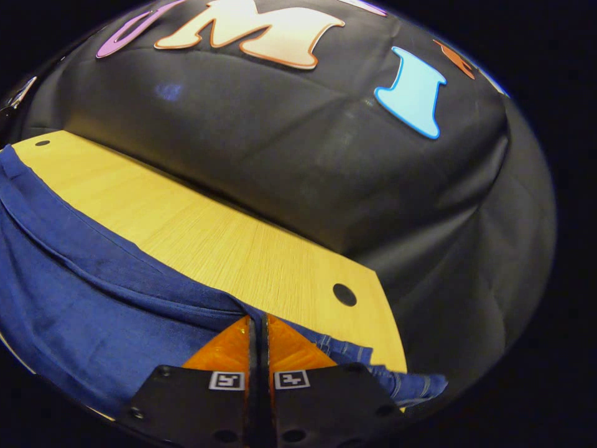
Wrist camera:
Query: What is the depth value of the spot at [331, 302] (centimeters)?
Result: The spot at [331, 302] sits about 30.0 centimetres away.
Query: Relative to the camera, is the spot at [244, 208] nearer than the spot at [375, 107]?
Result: nope
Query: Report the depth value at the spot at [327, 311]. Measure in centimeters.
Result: Around 27.5 centimetres.
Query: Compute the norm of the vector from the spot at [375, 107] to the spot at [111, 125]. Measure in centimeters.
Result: 55.8 centimetres
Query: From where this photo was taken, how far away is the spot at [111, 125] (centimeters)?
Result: About 24.2 centimetres.
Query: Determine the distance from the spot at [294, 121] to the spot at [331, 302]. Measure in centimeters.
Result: It comes to 33.8 centimetres.
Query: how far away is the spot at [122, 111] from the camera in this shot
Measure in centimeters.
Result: 22.5 centimetres from the camera.
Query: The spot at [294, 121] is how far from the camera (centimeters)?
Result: Maybe 28.7 centimetres.
